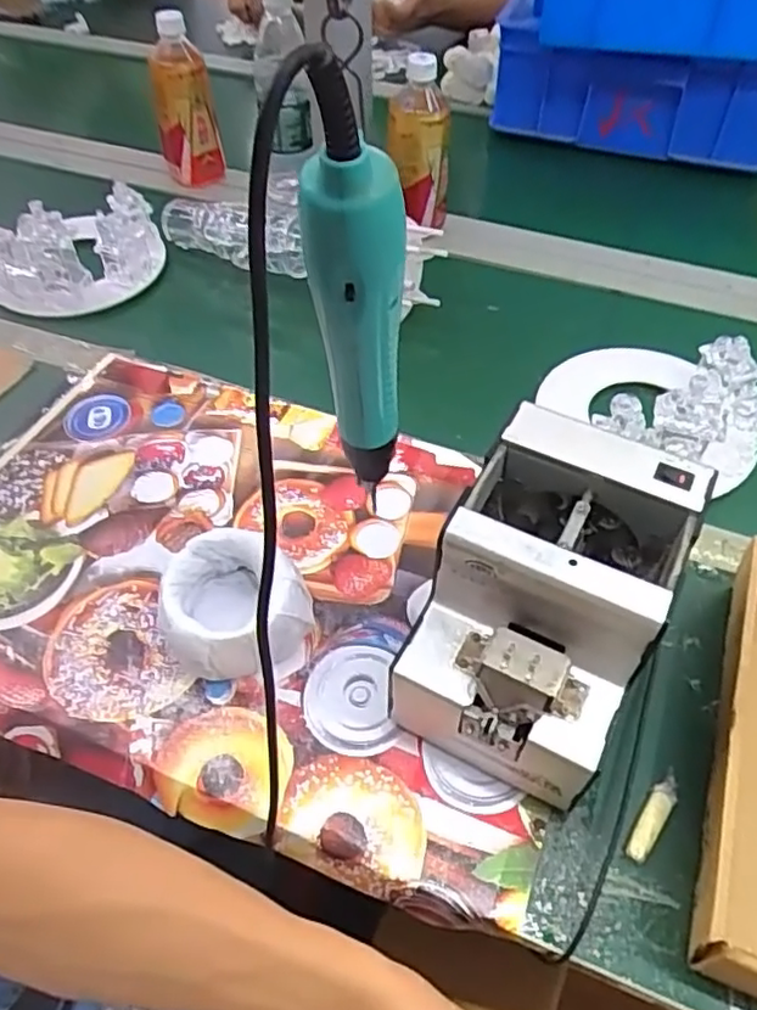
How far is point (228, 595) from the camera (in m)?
0.464
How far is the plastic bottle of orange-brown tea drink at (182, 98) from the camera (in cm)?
88.7
